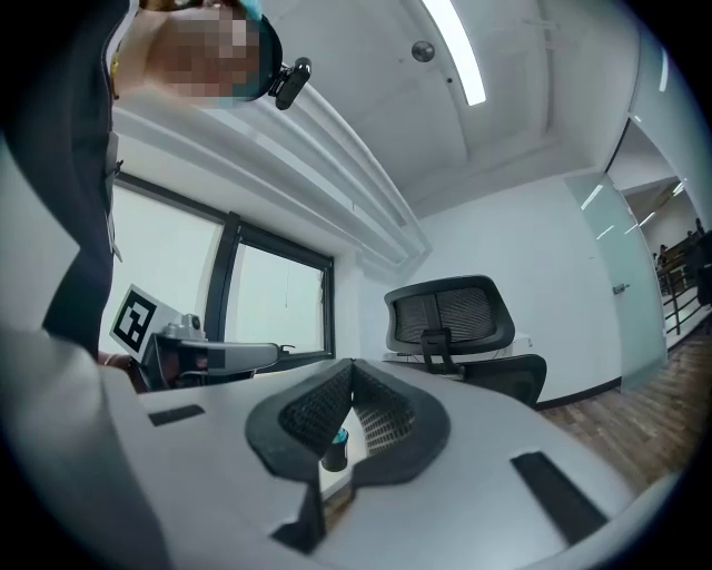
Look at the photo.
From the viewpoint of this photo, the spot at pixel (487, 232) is 67 in away.
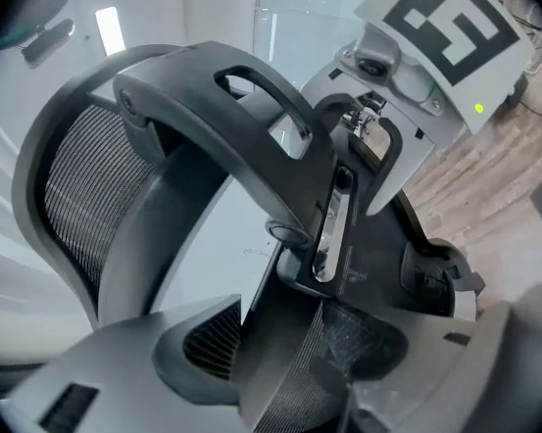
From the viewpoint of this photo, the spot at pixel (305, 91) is 4 in away.
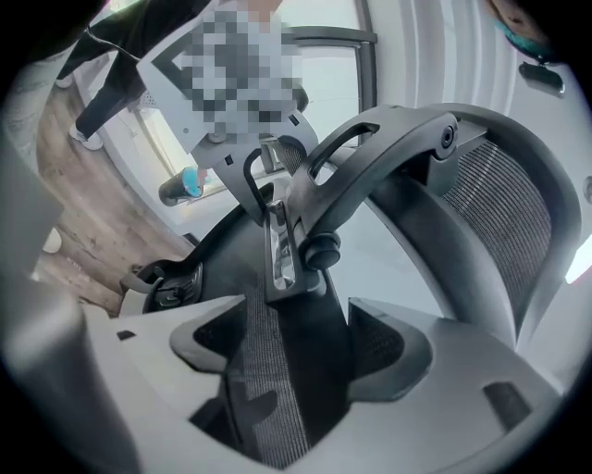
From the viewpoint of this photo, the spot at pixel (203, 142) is 4 in away.
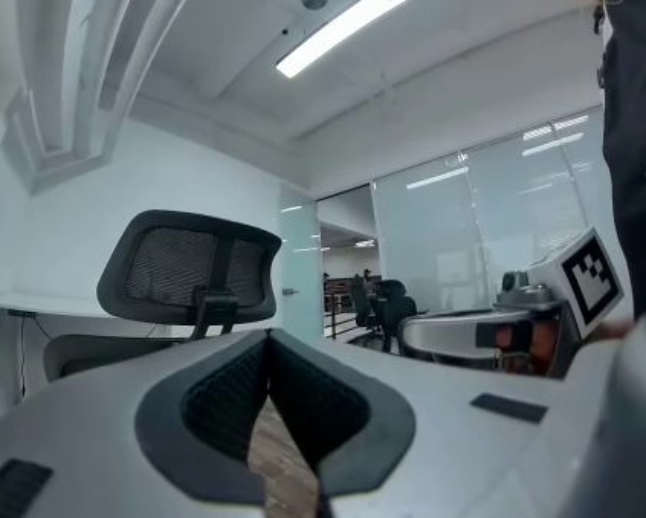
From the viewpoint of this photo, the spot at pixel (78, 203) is 43 in away.
